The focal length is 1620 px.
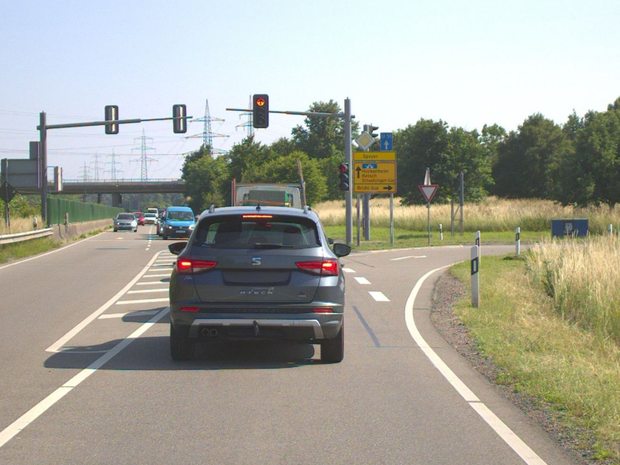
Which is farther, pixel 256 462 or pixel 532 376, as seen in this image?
pixel 532 376

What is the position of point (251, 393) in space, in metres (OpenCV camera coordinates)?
(-0.49, 1.34, 13.60)

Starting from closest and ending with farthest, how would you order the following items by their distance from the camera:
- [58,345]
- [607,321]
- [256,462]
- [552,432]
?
[256,462], [552,432], [58,345], [607,321]

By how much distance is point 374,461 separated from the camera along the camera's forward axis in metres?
9.95

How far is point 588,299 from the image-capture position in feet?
85.8

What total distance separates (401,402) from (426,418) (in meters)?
1.03

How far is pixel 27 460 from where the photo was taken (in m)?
9.89

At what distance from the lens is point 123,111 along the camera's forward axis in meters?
78.3

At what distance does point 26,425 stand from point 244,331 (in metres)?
4.69

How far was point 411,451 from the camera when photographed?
10.5m

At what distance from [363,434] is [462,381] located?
388cm

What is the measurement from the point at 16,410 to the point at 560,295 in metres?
18.5

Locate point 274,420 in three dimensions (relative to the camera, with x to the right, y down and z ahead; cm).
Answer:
(-26, 138, 1197)

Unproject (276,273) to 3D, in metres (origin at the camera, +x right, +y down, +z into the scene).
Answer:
(-0.33, 0.40, 15.93)

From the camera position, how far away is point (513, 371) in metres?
16.3

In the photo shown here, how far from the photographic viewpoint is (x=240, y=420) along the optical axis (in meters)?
12.0

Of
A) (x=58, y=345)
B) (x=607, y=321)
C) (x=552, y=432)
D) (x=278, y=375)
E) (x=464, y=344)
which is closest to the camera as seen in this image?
(x=552, y=432)

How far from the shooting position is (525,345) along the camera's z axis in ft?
61.8

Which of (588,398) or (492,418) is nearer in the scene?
(492,418)

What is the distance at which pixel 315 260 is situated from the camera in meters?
16.0

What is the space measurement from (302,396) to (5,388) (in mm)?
2567

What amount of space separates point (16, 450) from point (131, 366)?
5.66m

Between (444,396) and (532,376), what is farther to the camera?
(532,376)
